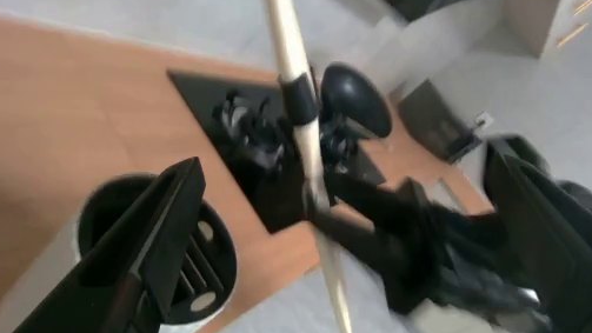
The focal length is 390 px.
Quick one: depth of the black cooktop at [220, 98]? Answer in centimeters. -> about 90.6 cm
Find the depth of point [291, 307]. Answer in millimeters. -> about 1773 mm
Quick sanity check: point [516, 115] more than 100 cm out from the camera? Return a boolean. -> true
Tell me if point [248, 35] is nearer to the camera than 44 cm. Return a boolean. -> false
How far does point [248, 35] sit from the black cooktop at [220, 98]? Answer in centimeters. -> about 20.2 cm
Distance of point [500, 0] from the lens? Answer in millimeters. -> about 1540 mm
